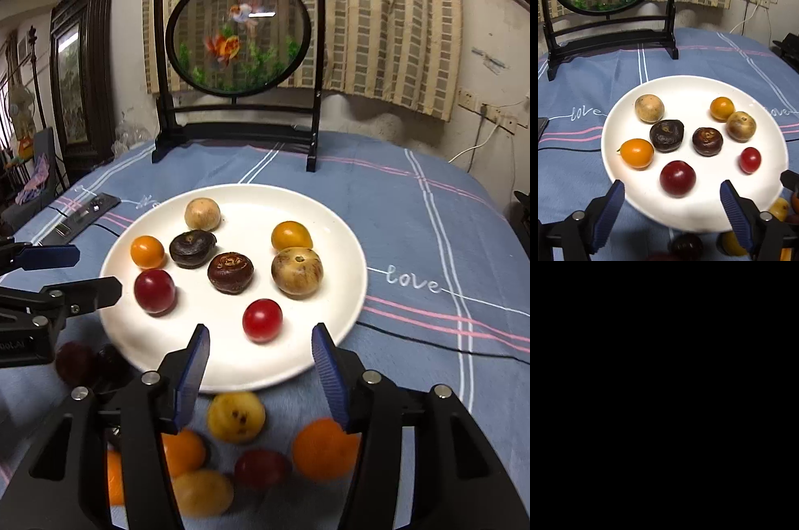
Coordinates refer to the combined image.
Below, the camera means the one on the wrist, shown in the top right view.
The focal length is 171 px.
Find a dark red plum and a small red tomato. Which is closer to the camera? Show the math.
Dark red plum: at (677, 179), depth ≈ 16.7 cm
Small red tomato: at (749, 159), depth ≈ 19.3 cm
Compare the depths: 16.7 < 19.3
Closer to the camera: dark red plum
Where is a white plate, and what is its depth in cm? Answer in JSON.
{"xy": [694, 88], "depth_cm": 29.5}
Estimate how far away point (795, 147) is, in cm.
24.7
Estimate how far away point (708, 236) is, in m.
0.161
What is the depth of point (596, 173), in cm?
19.9
